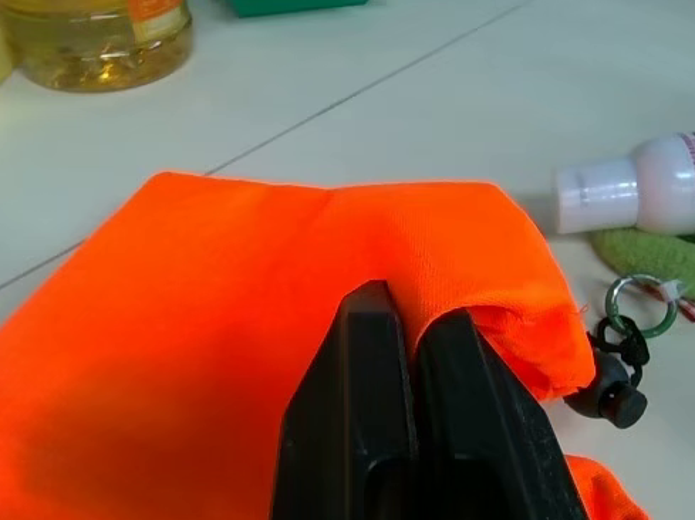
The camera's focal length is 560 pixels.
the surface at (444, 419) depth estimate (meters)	0.064
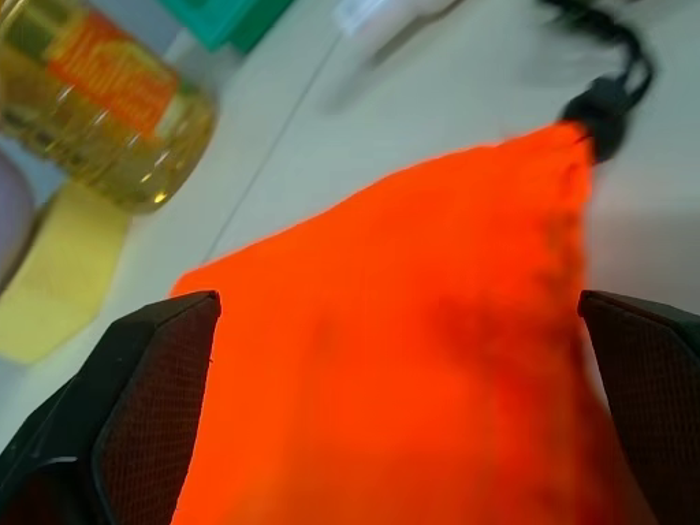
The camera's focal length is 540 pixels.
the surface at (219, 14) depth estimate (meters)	0.349
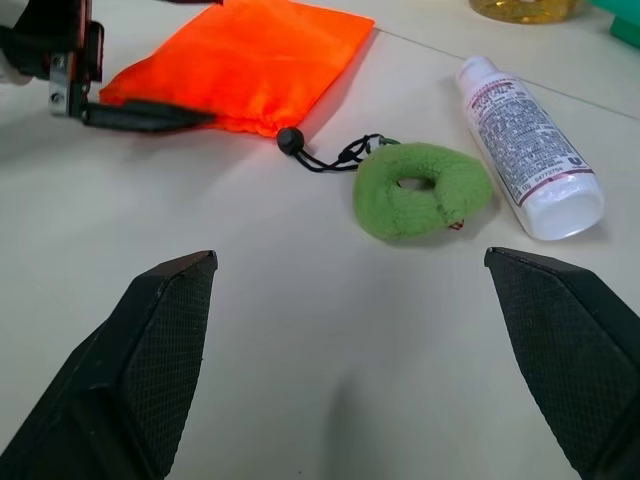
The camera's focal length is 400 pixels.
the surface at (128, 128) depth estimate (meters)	0.252
